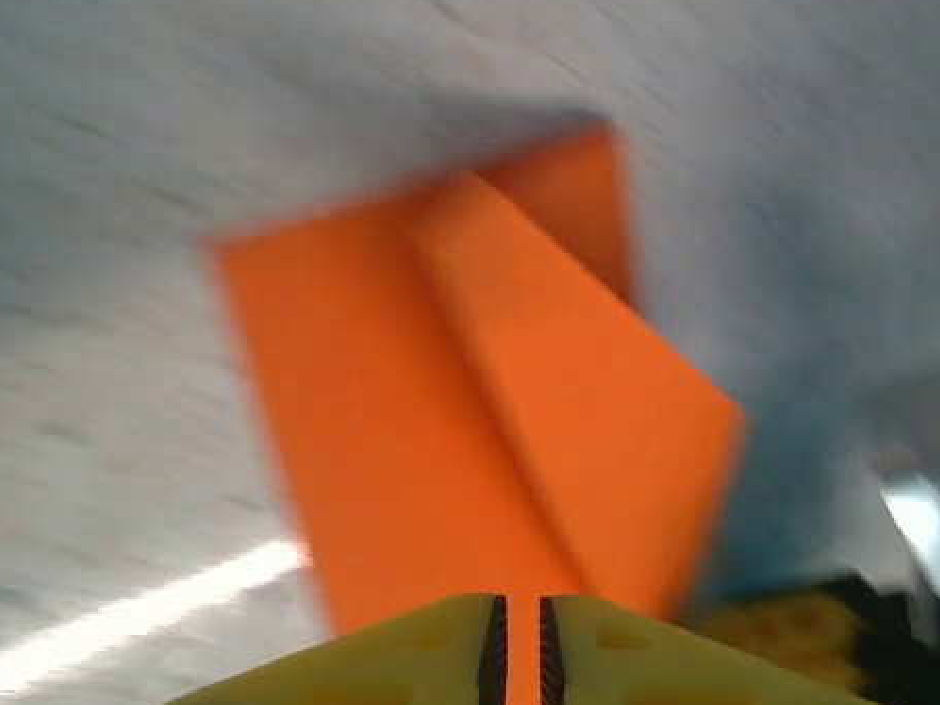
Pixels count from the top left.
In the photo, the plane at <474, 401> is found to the left of the gripper.
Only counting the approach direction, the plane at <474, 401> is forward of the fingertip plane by 3.1 in.
